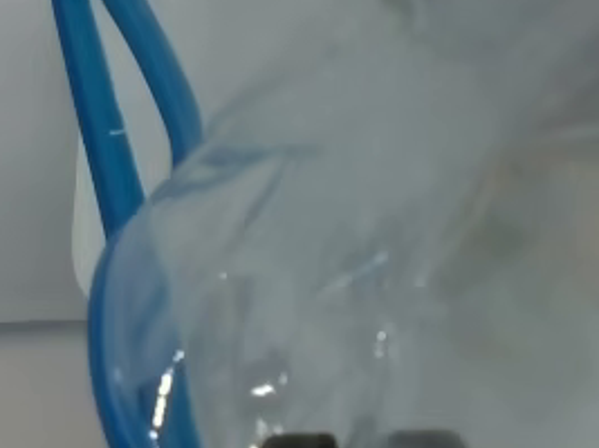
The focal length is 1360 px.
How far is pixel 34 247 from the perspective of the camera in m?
0.924

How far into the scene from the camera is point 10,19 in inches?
33.15

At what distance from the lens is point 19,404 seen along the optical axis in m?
1.432

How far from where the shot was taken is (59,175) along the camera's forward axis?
35.55 inches
